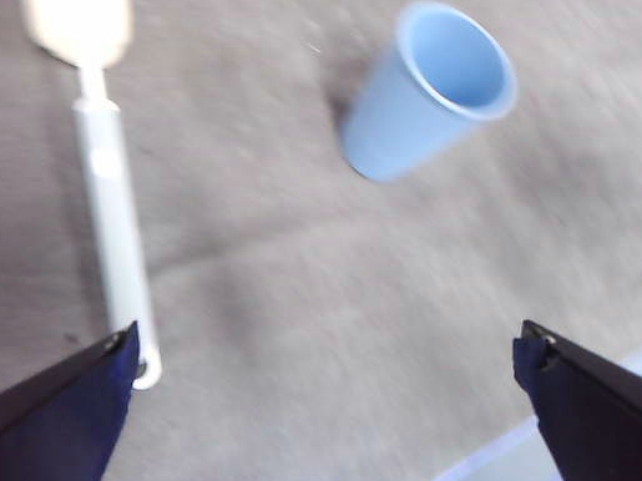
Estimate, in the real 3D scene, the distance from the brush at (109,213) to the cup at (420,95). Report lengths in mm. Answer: Approximately 189 millimeters.
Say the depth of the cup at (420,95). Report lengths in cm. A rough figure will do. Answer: It's 34 centimeters away.
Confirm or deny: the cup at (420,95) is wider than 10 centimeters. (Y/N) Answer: N
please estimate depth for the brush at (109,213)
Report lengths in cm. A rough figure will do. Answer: Looks like 31 centimeters.
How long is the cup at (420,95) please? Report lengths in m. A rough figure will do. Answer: That's around 0.12 meters.
